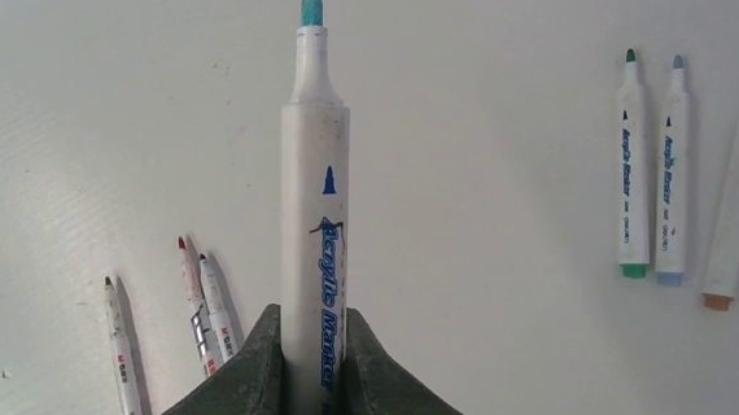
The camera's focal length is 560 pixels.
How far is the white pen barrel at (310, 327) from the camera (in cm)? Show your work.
True size ≈ 1.1 cm
Edges: (281, 327), (344, 328)
Size in pixels = √((344 - 281)² + (328 - 327)²) = 63 px
Distance = focal length · true size / size in pixels = 560 · 1.1 / 63 = 9.8 cm
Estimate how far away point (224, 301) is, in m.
0.303
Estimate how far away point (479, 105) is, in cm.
28.7
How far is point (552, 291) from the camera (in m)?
0.280
